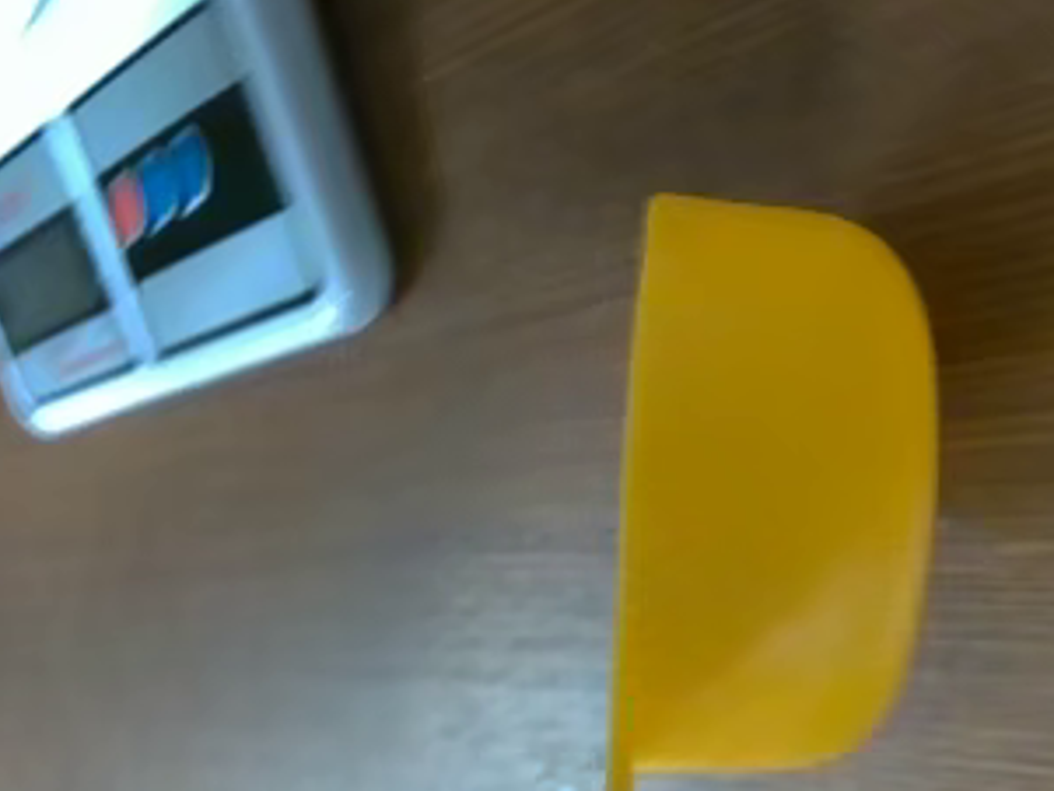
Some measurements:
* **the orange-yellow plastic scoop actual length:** 2.2 inches
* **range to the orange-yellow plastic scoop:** 4.1 inches
